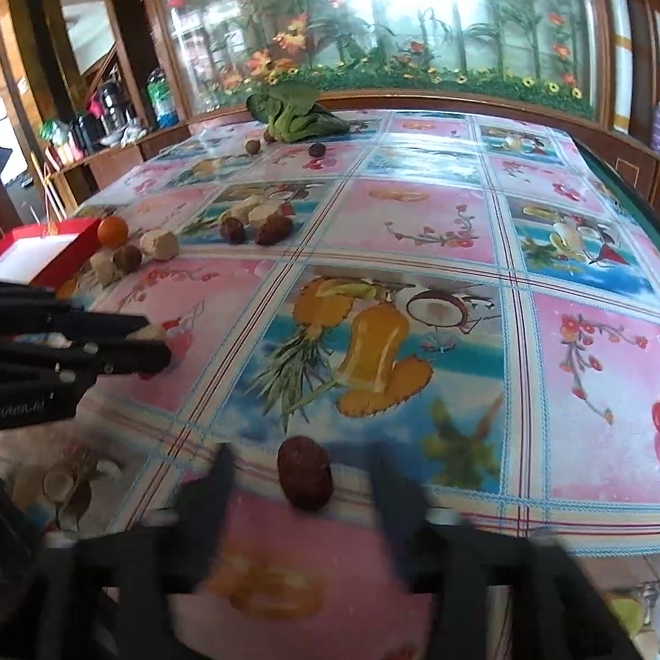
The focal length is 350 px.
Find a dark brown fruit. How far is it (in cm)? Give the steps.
Location: (303, 463)
Endpoints: (278, 477), (330, 470)
Size in the image = sqrt((330 - 278)^2 + (477 - 470)^2) = 52 px
Physical size: about 1.8 cm
Depth = focal length * physical size / size in the image = 350 * 1.8 / 52 = 12.1 cm
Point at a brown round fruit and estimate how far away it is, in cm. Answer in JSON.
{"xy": [128, 258], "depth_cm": 25.1}
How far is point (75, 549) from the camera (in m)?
0.060
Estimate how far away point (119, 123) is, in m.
1.365
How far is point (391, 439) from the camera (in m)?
0.131
